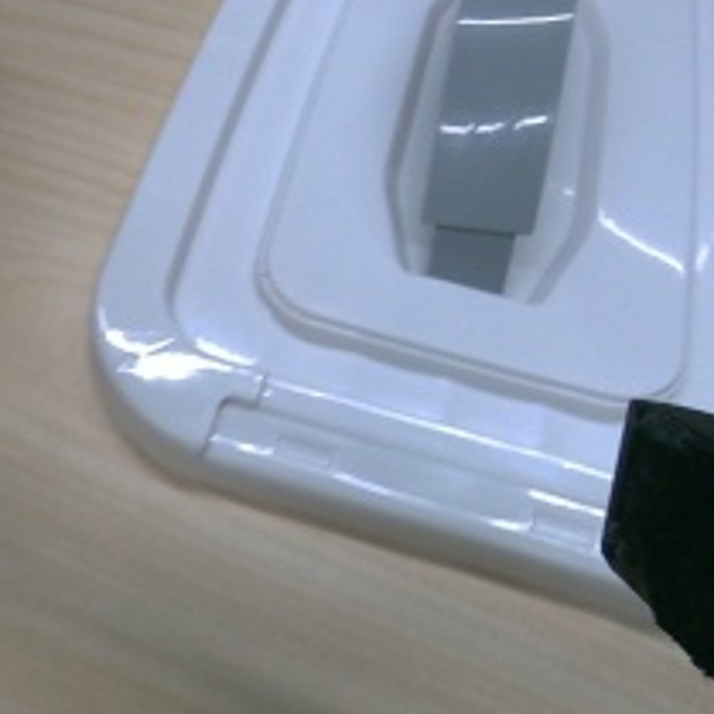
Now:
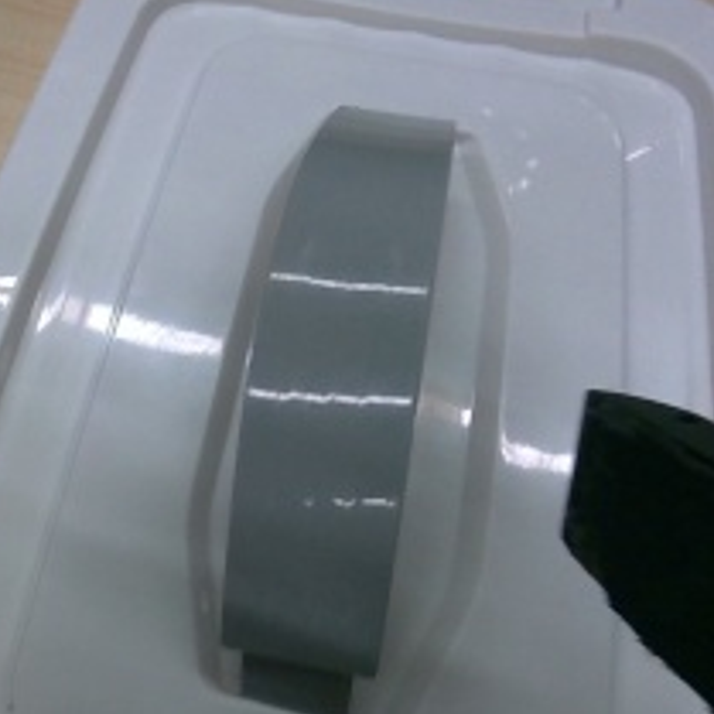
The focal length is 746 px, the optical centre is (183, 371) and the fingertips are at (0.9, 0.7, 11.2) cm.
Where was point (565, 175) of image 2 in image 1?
[650, 3]
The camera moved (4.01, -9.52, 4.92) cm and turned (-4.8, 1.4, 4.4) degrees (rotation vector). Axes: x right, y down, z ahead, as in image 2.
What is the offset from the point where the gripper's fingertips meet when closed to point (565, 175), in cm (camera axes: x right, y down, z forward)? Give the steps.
Same point in image 1: (650, 3)
Lens distortion: small
With the camera's turn undone = (650, 3) rotated by (4.8, -1.4, -4.4) degrees = (614, -108)
Disparity in y = -108 - 175 = -283 px
Pixels from centre = -108 - 371 = -479 px
Depth = (focal length · move down - pixels from centre · move ahead) / disparity = (746 · (-9.52) - (-479) · 4.92) / (-283) = (-7101.92 - (-2356.68)) / (-283) = -4745.24 / (-283) = 16.8 cm
Right of the camera = (x - centre x) · depth / focal length = (565 - 183) · 16.8 / 746 = 8.6 cm
Down from the camera = (y - centre y) · depth / focal length = (175 - 371) · 16.8 / 746 = -4.4 cm
From the fingertips = (right, down, depth) - fingertips = (8.6, -4.4, 16.8) - (0.9, 0.7, 11.2) = (7.7, -5.1, 5.6) cm
Between the fingers? no
